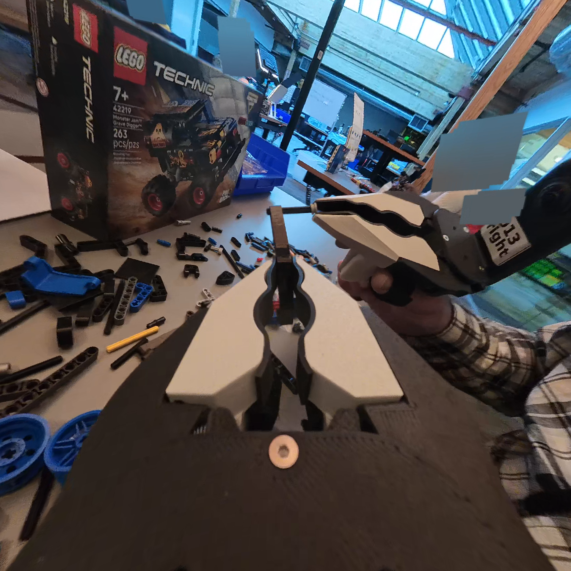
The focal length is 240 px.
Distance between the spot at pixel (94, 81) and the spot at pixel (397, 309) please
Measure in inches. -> 12.7 in
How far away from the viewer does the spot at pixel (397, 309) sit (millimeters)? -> 241 mm
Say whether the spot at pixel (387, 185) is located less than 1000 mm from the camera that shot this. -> Nope
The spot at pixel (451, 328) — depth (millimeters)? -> 279 mm
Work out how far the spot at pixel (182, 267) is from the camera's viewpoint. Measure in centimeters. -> 28.9 cm
